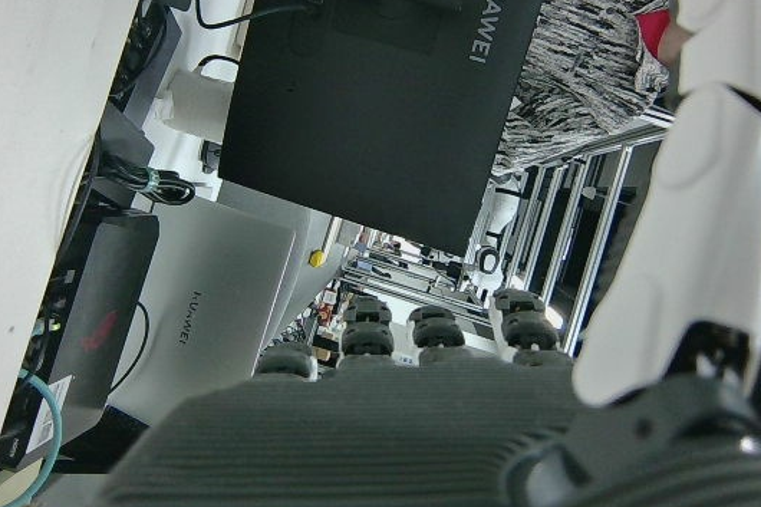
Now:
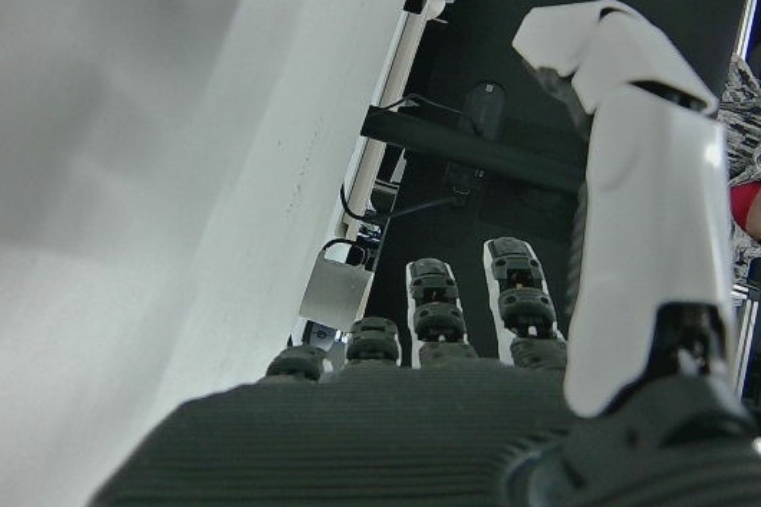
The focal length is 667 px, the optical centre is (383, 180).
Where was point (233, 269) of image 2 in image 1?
out of view
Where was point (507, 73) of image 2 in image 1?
out of view
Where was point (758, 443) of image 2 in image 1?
on the gripper
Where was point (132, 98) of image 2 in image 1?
out of view
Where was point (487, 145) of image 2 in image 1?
out of view
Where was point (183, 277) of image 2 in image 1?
out of view
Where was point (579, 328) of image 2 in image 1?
on the gripper
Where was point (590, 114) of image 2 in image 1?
on the gripper
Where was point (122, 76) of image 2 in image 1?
out of view
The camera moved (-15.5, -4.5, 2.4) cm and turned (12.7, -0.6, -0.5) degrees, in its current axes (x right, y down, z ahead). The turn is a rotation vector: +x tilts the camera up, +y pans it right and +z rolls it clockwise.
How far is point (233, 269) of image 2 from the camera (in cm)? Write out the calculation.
Same point in image 1: out of view, so can't triangulate
Estimated depth ≈ 34.1 cm
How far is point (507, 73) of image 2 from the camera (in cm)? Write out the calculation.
Same point in image 1: out of view, so can't triangulate
Estimated depth ≈ 74.8 cm
